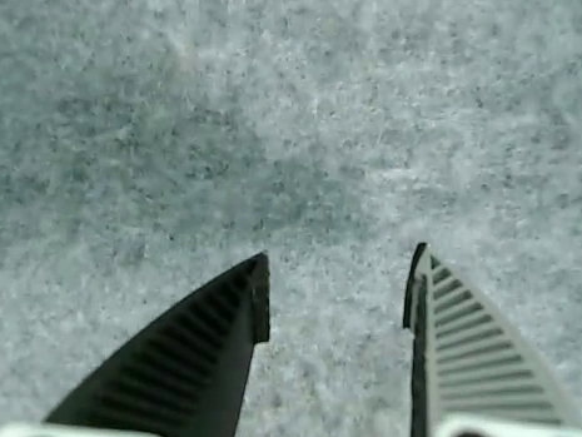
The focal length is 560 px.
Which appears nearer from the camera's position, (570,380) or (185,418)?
(185,418)

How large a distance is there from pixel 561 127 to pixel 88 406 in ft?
0.387

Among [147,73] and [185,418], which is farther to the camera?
[147,73]

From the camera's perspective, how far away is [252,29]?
5.27 inches

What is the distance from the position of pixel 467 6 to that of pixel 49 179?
0.362ft

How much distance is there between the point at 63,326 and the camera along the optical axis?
149 millimetres

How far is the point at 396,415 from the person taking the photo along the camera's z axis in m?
0.150

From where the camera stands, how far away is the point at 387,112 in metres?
0.136

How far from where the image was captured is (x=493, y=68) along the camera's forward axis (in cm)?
13.3

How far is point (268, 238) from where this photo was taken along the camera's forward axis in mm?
143

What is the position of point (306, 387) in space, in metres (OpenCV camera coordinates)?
(0.004, 0.044, 0.150)

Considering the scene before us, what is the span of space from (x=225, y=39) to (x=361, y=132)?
40mm

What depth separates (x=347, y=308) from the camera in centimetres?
14.5

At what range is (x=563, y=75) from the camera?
0.133m

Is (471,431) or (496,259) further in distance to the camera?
(496,259)

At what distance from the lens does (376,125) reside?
13.7 centimetres

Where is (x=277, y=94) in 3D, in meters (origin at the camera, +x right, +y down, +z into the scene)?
(-0.003, -0.030, 0.136)

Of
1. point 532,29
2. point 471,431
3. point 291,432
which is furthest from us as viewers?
point 291,432

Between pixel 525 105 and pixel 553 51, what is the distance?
0.014 m

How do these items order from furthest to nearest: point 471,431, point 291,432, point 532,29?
point 291,432, point 532,29, point 471,431

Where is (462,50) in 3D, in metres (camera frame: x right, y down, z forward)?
(0.041, -0.040, 0.133)

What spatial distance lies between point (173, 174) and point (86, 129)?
0.078 feet

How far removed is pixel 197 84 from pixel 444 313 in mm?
79
